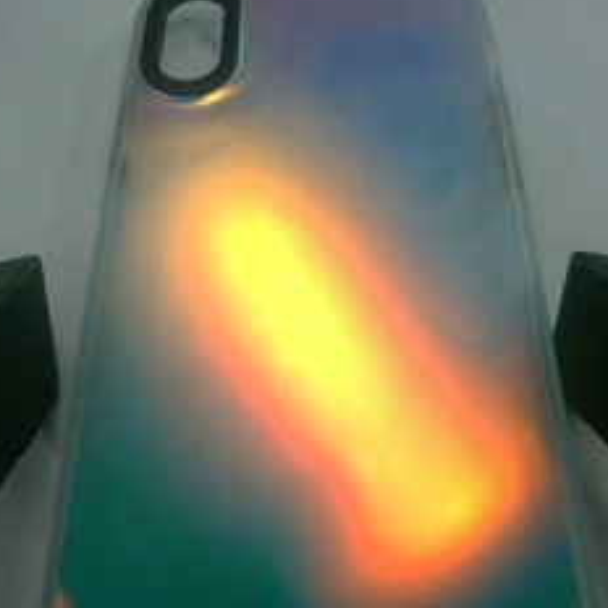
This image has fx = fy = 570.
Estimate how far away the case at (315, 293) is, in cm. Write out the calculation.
Actual size ≈ 6.8 cm
Opposite edges: (90, 293), (541, 293)
Size in pixels = 541 − 90 = 451 px
Depth = focal length × actual size / size in pixels = 570 × 6.8 / 451 = 8.6 cm
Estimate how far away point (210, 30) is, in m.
0.11
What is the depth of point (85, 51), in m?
0.13
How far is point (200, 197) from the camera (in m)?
0.09
